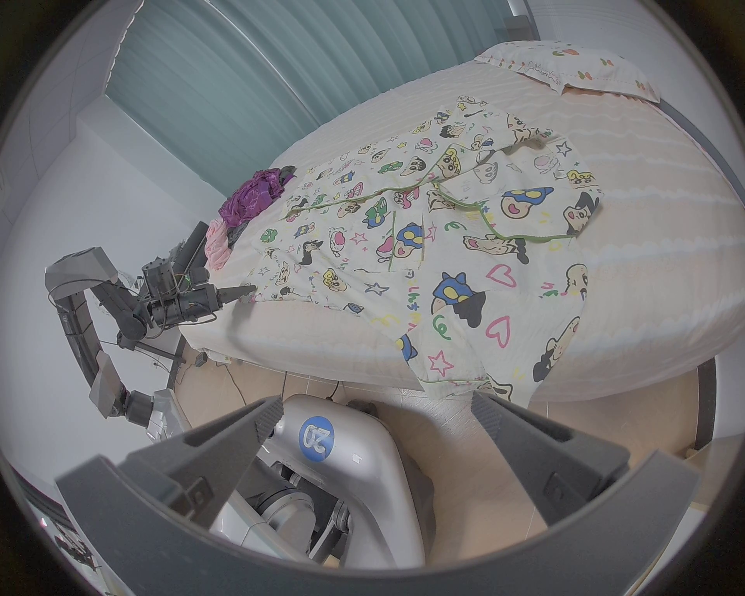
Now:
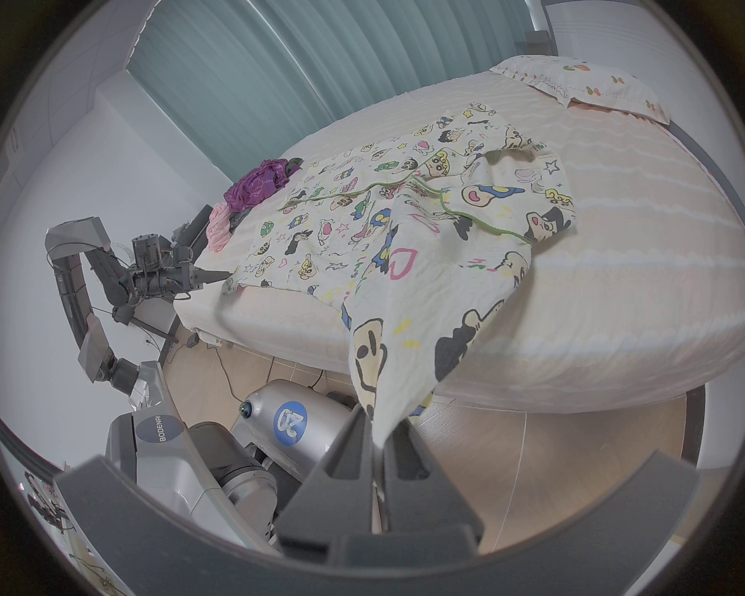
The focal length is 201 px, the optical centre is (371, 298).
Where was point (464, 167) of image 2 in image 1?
[477, 162]
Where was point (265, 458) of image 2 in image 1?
[293, 474]
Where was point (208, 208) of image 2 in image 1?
[203, 226]
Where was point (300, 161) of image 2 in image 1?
[293, 168]
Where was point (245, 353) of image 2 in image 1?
[256, 368]
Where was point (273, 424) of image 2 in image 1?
[299, 441]
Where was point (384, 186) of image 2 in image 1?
[396, 190]
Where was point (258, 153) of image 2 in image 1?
[246, 164]
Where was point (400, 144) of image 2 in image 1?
[399, 144]
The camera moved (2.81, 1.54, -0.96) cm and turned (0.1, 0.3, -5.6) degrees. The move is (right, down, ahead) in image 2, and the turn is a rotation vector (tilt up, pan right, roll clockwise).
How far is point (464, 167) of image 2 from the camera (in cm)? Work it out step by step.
Same point in image 1: (477, 162)
Lens distortion: too large to triangulate
Depth by eye ≈ 23.7 cm
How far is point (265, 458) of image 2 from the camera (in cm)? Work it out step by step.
Same point in image 1: (293, 474)
Lens distortion: too large to triangulate
Depth by eye ≈ 38.2 cm
